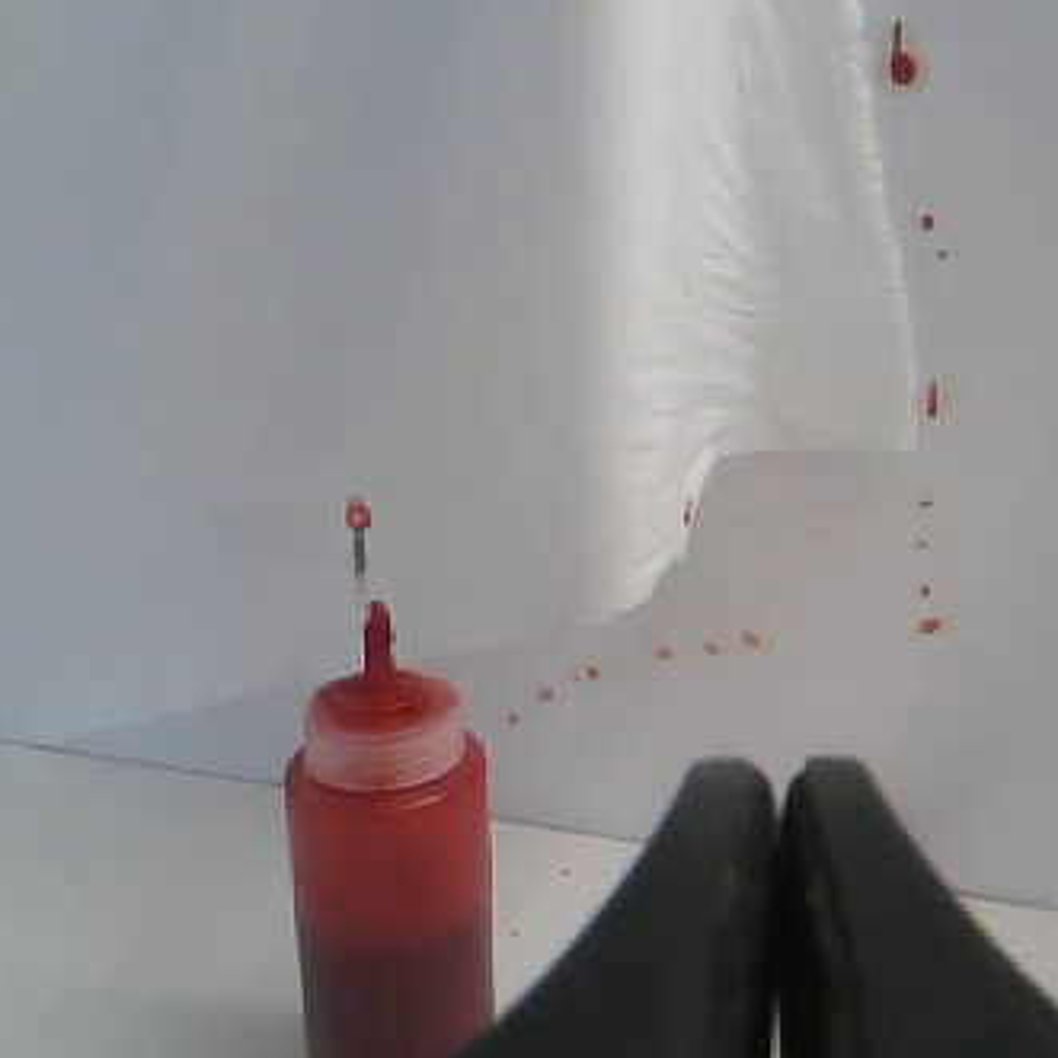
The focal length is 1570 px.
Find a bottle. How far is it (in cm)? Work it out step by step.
Pixel: (388, 784)
Edge pixels: (294, 872), (489, 866)
Span in pixels = √((489 − 294)² + (872 − 866)²) = 195 px
Physical span ≈ 6.7 cm
Depth = focal length × physical span ÷ span in pixels = 1570 × 6.7 ÷ 195 = 53.9 cm
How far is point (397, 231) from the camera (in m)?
0.67
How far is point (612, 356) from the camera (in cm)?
57.5
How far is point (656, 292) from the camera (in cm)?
58.9
